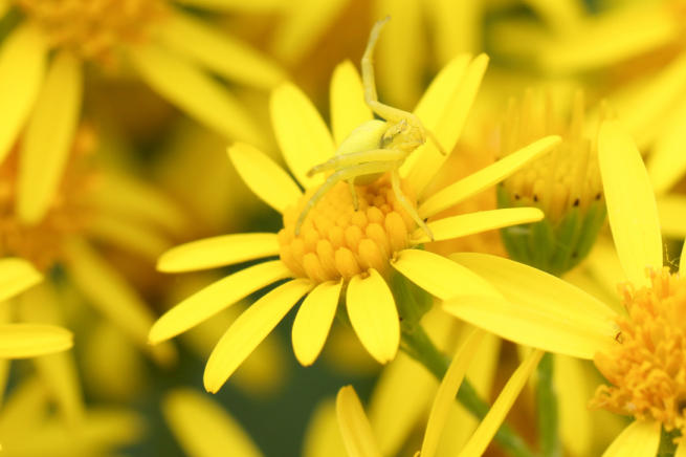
Check the length of the daisy-like flower at (341,227). (in centimeters)
Answer:
Physically, the daisy-like flower at (341,227) is about 1.9 cm in length.
Give me the depth of the yellow petal at (48,138). (in centimeters)
Answer:
Looking through the camera, the yellow petal at (48,138) is about 9.2 cm away.
